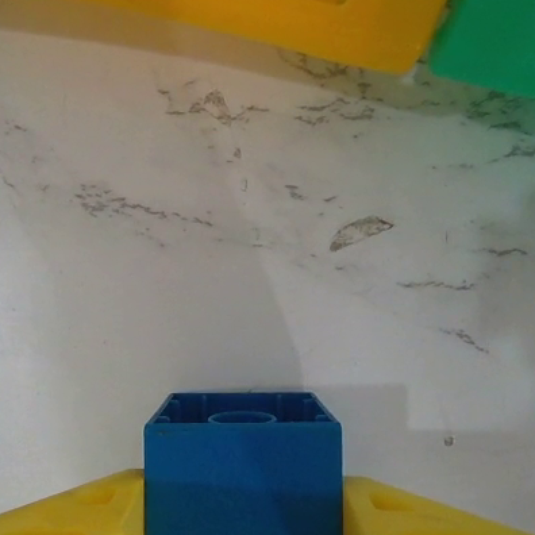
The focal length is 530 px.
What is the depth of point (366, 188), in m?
0.118
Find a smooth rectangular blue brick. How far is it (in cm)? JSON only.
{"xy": [243, 465], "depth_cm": 8.2}
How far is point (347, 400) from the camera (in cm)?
11.7
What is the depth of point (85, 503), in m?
0.079
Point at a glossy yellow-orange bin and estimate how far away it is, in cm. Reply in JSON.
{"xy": [360, 16], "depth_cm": 8.3}
